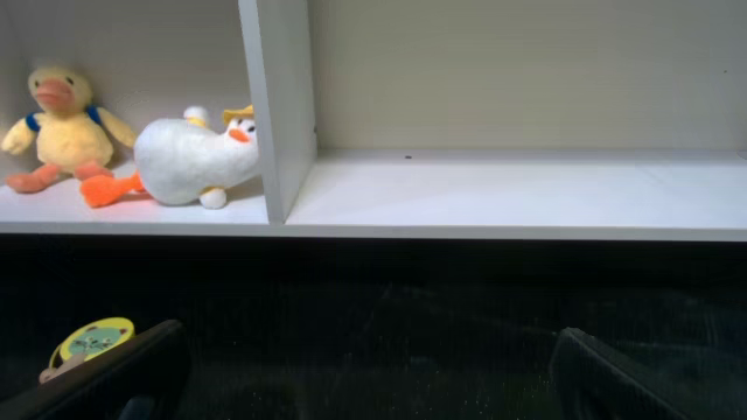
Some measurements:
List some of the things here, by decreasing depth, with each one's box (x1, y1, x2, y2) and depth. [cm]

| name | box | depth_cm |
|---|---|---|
| yellow plush duck | [0, 68, 135, 194] | 39.0 |
| white plush duck | [81, 105, 259, 209] | 32.7 |
| yellow toy drum | [50, 317, 134, 366] | 30.1 |

